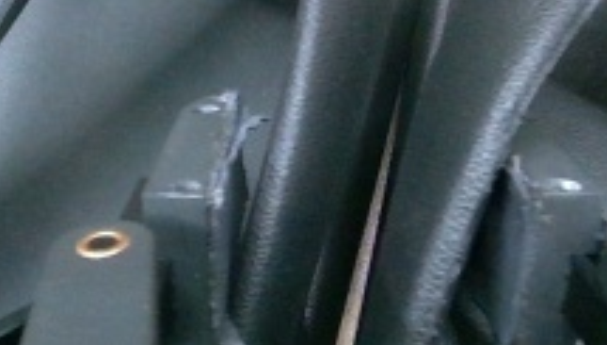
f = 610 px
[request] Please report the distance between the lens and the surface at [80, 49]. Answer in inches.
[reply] 6 in
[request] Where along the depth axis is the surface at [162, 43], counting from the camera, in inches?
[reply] 6 in
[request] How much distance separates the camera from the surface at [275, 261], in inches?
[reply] 3 in
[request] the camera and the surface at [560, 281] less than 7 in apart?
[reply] yes
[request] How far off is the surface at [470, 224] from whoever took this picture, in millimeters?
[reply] 78 mm
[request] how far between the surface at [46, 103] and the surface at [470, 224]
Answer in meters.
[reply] 0.12 m
